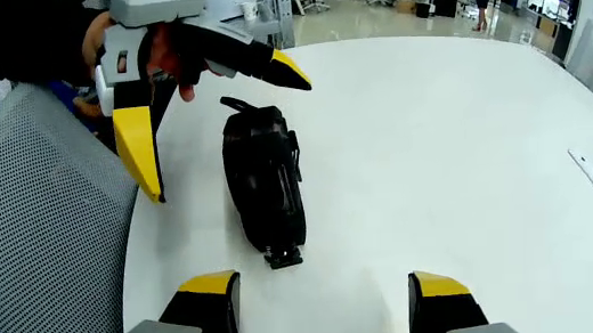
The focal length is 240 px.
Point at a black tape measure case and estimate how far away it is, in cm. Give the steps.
Position in the image: (260, 152)
Edge pixels: (228, 184), (300, 178)
Size in the image = sqrt((300 - 228)^2 + (184 - 178)^2) = 72 px
Actual size ≈ 4.8 cm
Distance = focal length * actual size / size in the image = 240 * 4.8 / 72 = 16.0 cm
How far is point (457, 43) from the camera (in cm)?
49.3
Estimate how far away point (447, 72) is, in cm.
37.0
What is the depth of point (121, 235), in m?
0.20
